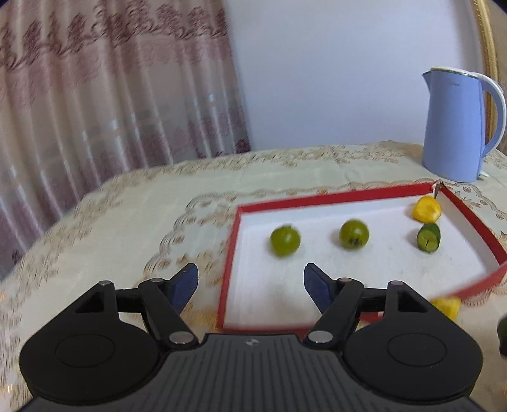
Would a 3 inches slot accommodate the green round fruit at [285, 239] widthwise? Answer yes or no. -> Yes
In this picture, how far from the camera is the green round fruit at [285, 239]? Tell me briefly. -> 10.0 inches, roughly.
